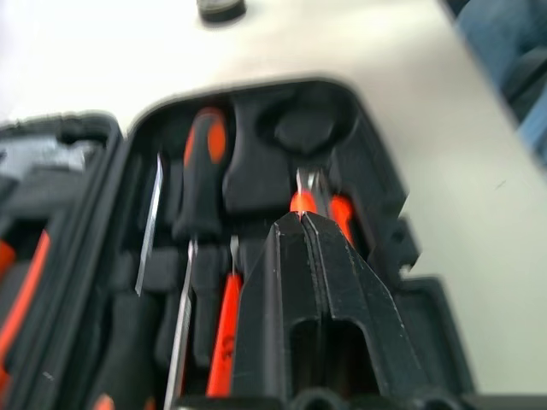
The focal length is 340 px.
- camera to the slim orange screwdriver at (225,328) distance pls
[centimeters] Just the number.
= 13.0
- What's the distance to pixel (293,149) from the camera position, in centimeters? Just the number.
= 19.0
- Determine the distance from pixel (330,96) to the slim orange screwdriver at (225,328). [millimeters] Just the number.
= 140
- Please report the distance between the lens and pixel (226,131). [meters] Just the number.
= 0.203
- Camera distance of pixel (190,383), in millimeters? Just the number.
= 127
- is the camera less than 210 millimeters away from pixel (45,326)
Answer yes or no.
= yes
